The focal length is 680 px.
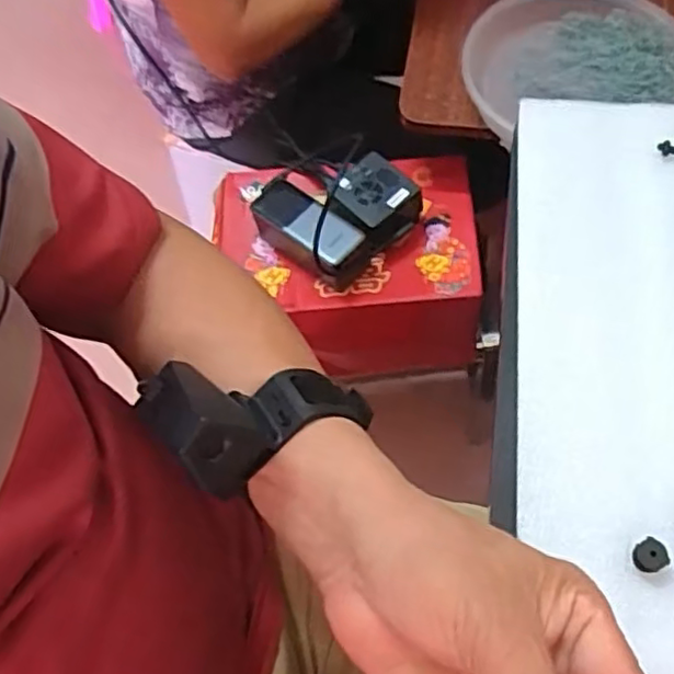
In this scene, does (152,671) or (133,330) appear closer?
(152,671)

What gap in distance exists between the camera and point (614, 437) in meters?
0.31

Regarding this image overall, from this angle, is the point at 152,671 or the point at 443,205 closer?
the point at 152,671

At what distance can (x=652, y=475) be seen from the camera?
0.983ft

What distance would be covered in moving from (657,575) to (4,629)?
264 millimetres

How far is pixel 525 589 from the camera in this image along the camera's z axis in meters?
0.23

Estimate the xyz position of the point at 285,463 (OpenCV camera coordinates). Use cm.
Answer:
(-2.1, 5.4, 29.0)

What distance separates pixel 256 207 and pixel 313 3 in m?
0.26

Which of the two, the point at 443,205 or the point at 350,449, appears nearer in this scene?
the point at 350,449

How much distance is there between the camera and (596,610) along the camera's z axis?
22.2 cm

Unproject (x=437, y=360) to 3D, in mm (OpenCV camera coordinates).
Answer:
(128, 30, 846)

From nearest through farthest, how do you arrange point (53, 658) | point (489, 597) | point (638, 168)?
point (489, 597), point (53, 658), point (638, 168)

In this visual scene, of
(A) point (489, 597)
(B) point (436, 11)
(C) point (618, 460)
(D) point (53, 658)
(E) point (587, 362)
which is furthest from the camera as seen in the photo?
(B) point (436, 11)

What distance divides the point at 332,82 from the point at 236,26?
0.655 feet

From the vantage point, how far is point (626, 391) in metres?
0.33

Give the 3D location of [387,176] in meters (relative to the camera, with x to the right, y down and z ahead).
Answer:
(0.059, -0.175, 0.779)

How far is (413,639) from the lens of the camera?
0.741 ft

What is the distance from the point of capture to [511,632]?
0.21 m

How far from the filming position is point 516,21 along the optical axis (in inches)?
31.84

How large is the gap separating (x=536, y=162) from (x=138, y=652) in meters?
0.34

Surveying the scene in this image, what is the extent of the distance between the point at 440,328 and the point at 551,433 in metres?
0.47

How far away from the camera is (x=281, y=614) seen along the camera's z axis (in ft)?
1.34

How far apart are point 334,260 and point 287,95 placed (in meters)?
0.36
